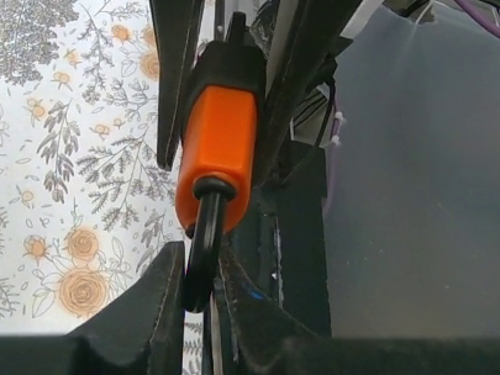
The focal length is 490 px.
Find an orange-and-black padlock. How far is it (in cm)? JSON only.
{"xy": [227, 78], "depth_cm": 13.4}
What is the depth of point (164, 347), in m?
0.082
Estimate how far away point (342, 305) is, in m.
0.489
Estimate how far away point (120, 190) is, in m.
0.457
